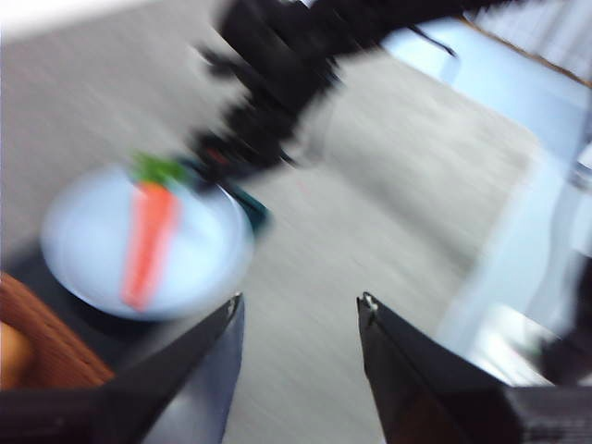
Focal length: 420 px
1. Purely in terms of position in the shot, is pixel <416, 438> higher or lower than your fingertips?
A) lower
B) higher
A
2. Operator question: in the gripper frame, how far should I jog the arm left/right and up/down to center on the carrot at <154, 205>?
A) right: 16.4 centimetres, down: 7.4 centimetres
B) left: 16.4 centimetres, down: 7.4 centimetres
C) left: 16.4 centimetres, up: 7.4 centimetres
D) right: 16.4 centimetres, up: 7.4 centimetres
B
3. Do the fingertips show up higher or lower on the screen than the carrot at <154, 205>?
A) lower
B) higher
A
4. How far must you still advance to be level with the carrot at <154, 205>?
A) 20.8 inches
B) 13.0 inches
B
